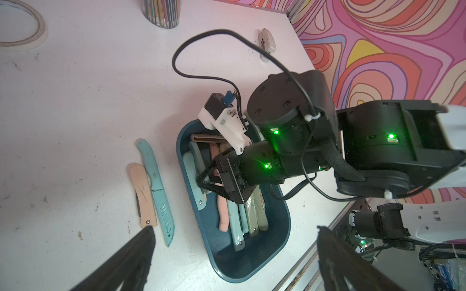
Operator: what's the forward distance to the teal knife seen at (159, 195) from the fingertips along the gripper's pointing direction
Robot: Moving straight along its axis, the tool tip reaches the level of the teal knife seen at (159, 195) after 0.138 metres.
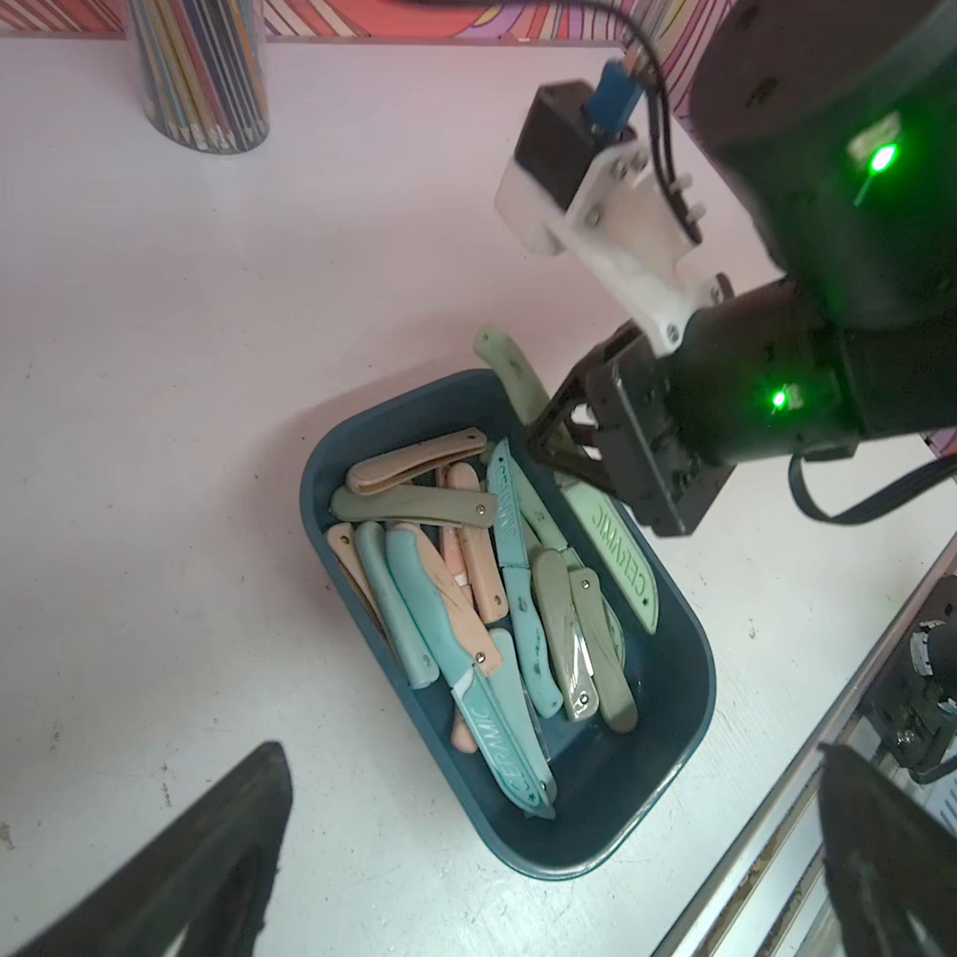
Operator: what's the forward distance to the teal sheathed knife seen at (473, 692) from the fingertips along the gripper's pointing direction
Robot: Moving straight along its axis, the tool tip reaches the level of the teal sheathed knife seen at (473, 692) after 0.149 metres.
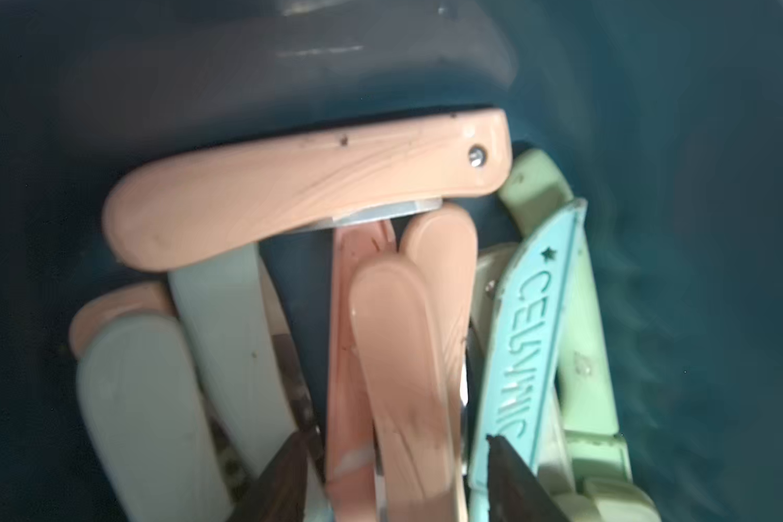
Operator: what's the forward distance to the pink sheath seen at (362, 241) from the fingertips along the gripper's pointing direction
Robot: Moving straight along its axis, the tool tip reaches the level of the pink sheath seen at (362, 241) after 0.020 metres.
